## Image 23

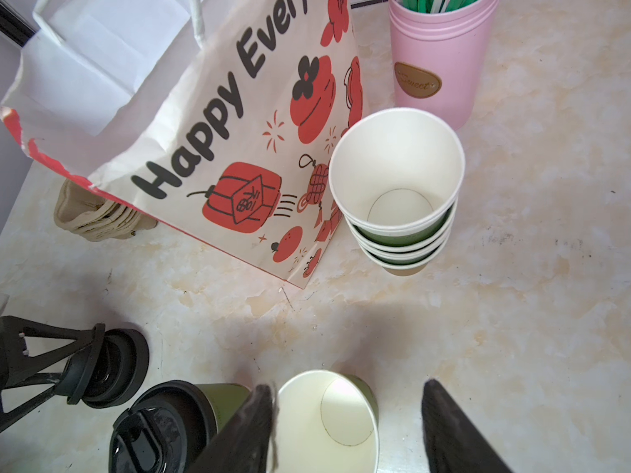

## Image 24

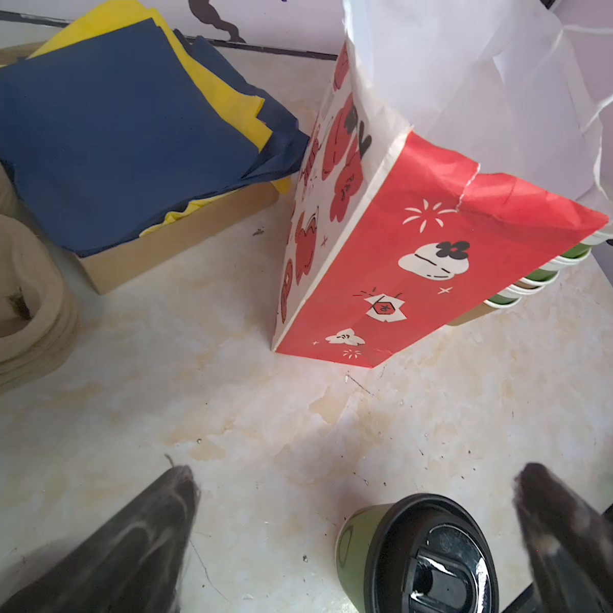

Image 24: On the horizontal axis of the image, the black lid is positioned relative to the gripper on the right.
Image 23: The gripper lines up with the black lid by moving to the left.
